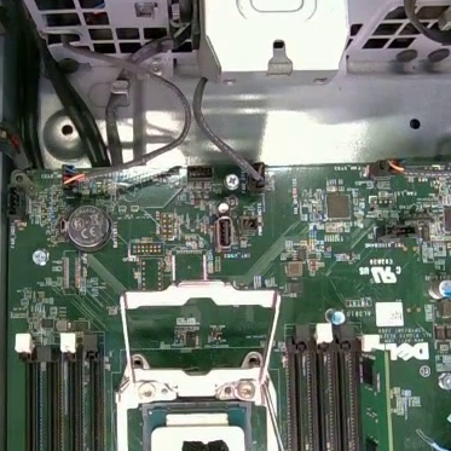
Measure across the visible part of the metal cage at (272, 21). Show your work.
Actual span ≈ 4.9 cm
Opposite edges: (200, 21), (347, 21)
Span in the image = 347 - 200 = 147 px
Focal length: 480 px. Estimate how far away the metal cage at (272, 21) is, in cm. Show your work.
Depth = focal length × actual span / span in the image = 480 × 4.9 / 147 = 16.0 cm
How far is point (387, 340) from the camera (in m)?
0.230
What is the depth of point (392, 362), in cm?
22.9
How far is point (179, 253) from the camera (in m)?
0.234
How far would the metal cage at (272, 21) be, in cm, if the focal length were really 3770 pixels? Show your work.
Depth = focal length × actual span / span in the image = 3770 × 4.9 / 147 = 125.7 cm
